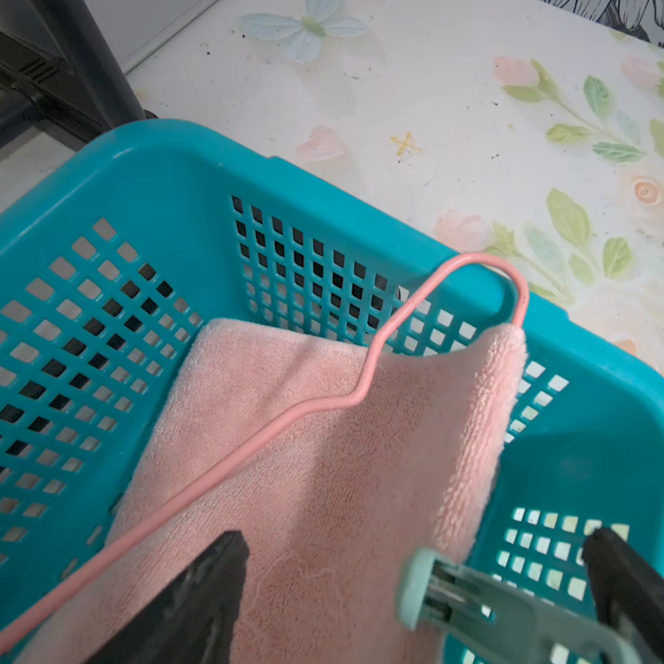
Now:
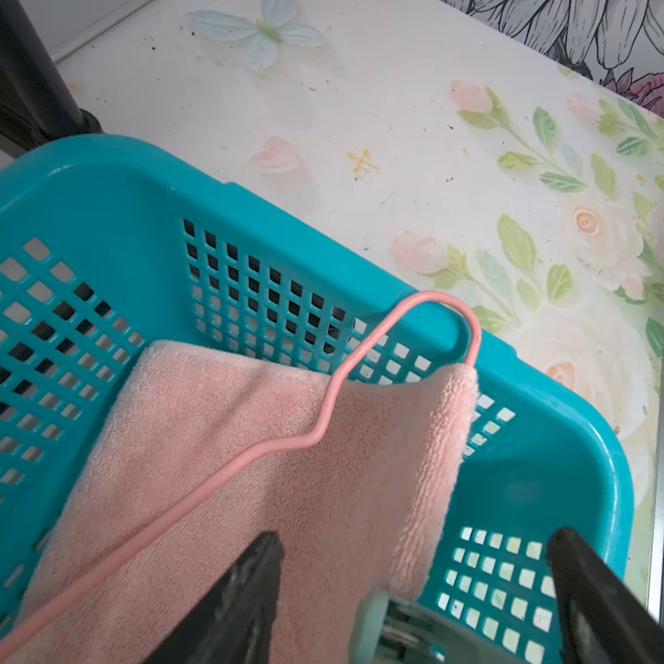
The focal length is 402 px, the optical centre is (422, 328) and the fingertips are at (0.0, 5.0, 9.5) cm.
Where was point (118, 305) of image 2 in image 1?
[178, 285]
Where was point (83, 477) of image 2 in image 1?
[150, 445]
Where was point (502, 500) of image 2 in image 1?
[557, 477]
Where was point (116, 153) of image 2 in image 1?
[169, 135]
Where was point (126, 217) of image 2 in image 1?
[181, 198]
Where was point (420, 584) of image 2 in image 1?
[467, 546]
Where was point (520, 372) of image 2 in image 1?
[572, 336]
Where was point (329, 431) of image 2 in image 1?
[372, 396]
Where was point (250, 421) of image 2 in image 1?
[299, 394]
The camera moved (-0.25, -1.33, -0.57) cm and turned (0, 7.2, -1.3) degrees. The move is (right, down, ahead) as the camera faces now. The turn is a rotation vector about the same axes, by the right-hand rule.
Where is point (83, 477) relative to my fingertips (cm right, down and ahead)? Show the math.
In image 1: (150, 445)
Lens distortion: small, but non-square pixels can throw off triangulation
Depth ~ 17.8 cm
Right of the camera ~ -15.0 cm
Down from the camera ~ 6.2 cm
Offset = (right, down, depth) - fingertips = (-15.0, 6.2, 17.8) - (0.0, 5.0, 9.5) = (-15.0, 1.2, 8.3) cm
Between the fingers? no
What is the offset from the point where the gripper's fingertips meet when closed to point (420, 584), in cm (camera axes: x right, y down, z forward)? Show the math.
In image 1: (467, 546)
Lens distortion: small, but non-square pixels can throw off triangulation
Depth ~ 11.8 cm
Right of the camera ~ 0.0 cm
Down from the camera ~ 7.0 cm
Offset = (right, down, depth) - fingertips = (0.0, 7.0, 11.8) - (0.0, 5.0, 9.5) = (0.0, 2.0, 2.3) cm
Between the fingers? no
